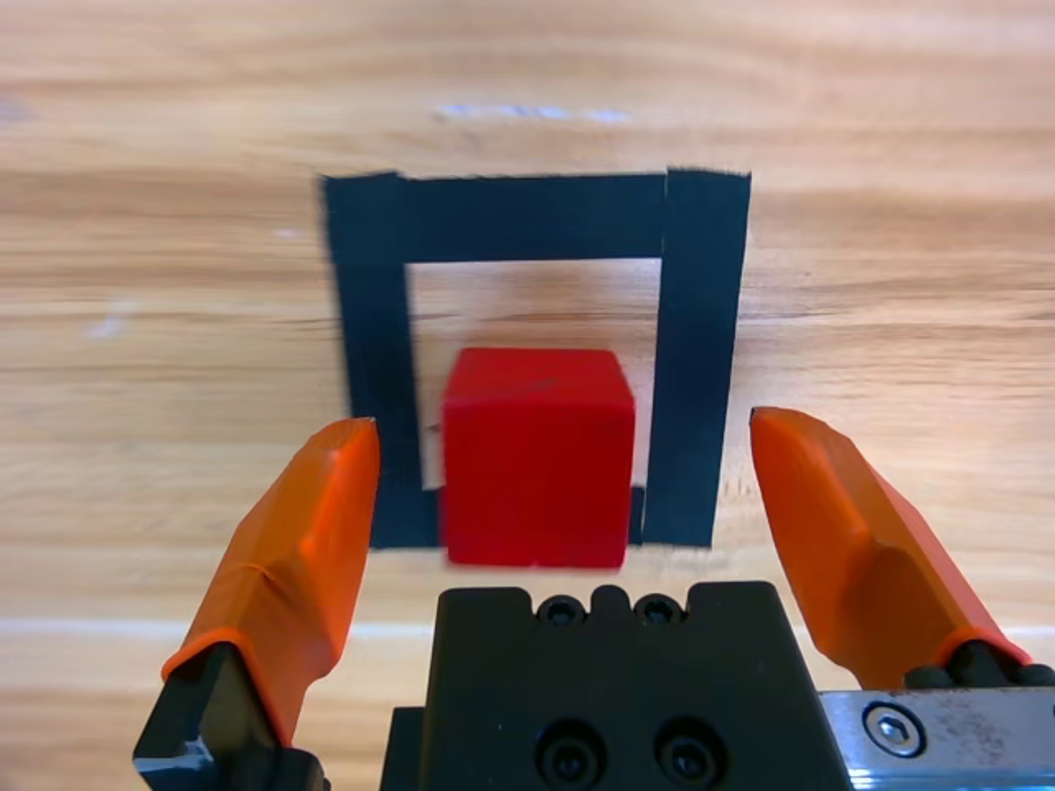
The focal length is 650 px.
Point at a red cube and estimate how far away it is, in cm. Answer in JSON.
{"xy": [536, 419], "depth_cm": 13.1}
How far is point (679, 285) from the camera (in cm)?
16.1
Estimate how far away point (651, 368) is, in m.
0.169
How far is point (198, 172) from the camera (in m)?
0.155
